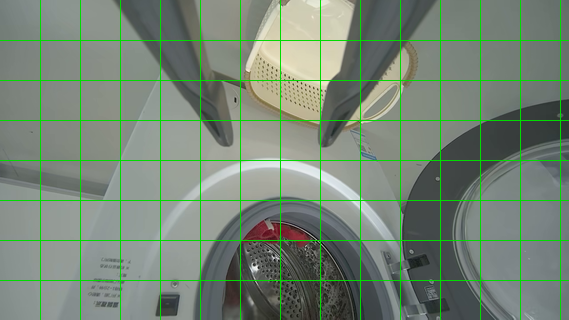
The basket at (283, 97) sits 44.6 cm from the camera.
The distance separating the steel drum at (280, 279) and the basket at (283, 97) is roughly 53.1 cm.
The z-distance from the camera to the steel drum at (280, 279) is 65.7 cm.
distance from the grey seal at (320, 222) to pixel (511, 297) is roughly 27.9 cm
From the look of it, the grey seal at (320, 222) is 41.1 cm from the camera.
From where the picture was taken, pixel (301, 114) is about 45.4 cm away.
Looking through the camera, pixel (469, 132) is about 37.2 cm away.
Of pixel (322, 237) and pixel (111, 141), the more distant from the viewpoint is pixel (111, 141).
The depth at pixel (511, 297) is 26.7 cm.
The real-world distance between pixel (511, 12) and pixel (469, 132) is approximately 32.9 cm.
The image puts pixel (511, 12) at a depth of 43.9 cm.
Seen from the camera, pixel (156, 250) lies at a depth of 24.6 cm.
